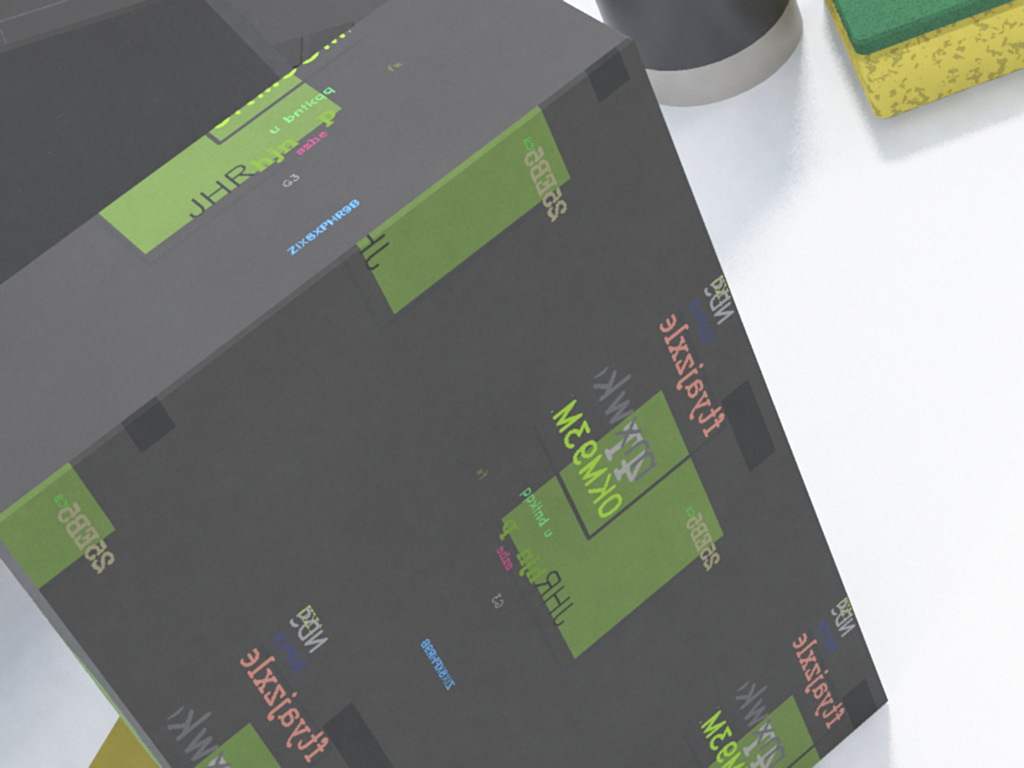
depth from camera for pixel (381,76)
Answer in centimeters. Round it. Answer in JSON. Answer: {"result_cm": 46}
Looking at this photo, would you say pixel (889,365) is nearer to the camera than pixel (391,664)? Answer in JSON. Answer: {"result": false}
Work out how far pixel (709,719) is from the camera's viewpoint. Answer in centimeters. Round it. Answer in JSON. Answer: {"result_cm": 54}
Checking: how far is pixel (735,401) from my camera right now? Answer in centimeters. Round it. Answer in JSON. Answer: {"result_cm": 50}
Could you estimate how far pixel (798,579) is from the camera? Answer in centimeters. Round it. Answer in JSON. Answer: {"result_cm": 54}
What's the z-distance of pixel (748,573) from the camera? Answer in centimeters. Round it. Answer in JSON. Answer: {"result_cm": 53}
